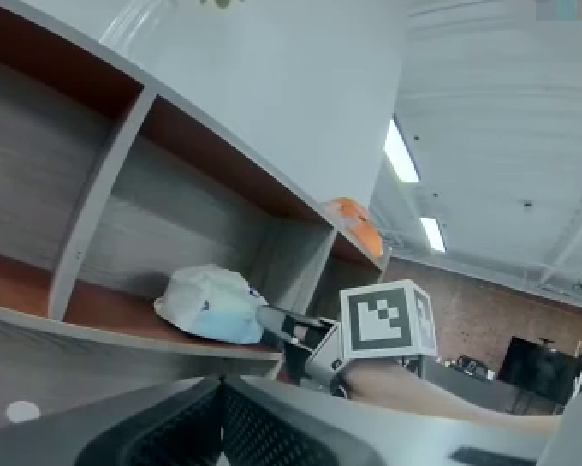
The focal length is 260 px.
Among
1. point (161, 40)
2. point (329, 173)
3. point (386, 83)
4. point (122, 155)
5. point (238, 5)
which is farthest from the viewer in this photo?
point (386, 83)

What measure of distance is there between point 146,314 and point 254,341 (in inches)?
5.85

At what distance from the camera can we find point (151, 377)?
0.330m

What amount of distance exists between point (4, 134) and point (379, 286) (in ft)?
1.306

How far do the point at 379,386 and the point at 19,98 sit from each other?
1.480 feet

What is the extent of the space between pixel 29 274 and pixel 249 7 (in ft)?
1.572

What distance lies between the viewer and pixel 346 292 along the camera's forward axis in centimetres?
24.1

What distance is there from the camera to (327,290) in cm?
63.6

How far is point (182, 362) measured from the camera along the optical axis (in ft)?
1.207

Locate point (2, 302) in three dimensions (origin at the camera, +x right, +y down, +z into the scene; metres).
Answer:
(-0.203, 0.050, 0.109)

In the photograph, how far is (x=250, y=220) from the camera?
1.424 ft

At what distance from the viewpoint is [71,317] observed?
15.4 centimetres

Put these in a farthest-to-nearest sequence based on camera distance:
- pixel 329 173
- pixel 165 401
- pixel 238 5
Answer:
pixel 329 173, pixel 238 5, pixel 165 401

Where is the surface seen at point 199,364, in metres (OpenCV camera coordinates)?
(-0.150, 0.228, 0.394)

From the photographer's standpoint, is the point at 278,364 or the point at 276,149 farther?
the point at 276,149

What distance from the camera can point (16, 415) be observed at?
0.172 metres

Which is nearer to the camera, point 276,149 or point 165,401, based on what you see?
point 165,401

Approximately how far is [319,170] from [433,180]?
2.663 metres

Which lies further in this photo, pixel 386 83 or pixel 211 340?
pixel 386 83

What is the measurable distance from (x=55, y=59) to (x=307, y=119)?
1.357 ft

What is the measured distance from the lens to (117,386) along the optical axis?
28.9 centimetres

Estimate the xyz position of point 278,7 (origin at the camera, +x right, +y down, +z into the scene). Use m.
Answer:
(-0.001, -0.394, 0.380)

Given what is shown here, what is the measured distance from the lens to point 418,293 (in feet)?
0.759
